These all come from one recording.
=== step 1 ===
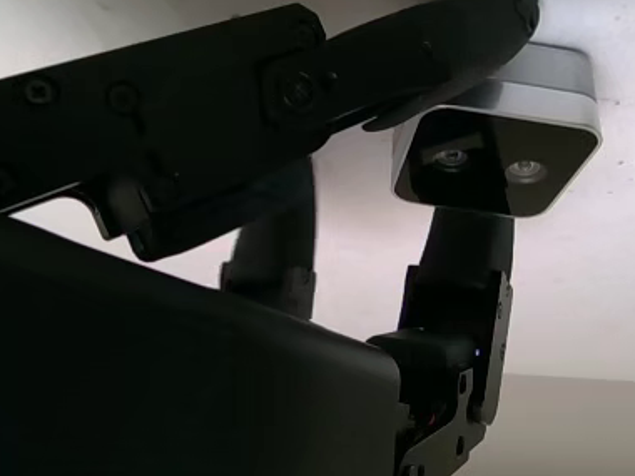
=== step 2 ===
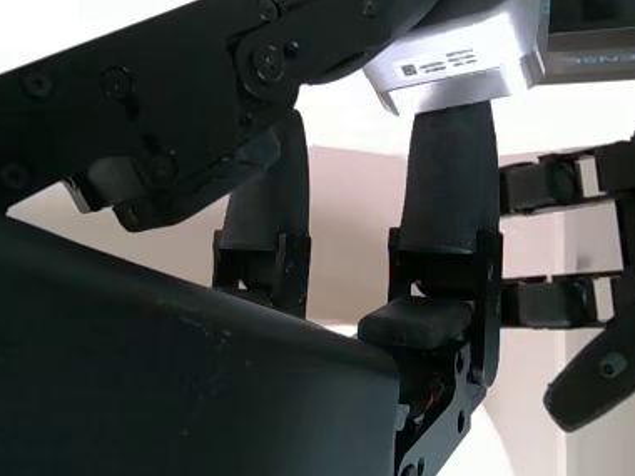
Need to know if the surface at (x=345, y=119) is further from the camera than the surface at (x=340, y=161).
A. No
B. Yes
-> A
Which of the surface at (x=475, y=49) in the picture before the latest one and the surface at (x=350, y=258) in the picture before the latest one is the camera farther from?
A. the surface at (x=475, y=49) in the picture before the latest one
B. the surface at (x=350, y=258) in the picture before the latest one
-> B
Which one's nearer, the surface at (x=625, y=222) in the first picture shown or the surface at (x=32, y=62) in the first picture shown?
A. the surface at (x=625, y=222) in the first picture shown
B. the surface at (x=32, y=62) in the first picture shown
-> B
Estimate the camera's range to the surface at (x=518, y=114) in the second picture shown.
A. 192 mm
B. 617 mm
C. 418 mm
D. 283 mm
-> B
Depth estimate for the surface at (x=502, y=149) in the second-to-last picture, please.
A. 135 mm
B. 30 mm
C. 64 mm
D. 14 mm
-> A
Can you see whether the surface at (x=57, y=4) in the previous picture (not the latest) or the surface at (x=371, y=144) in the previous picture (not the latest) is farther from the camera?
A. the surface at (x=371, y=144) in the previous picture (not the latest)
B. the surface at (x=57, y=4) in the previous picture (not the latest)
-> A
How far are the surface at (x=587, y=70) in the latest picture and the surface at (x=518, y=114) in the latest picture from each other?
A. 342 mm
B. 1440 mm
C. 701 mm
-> A
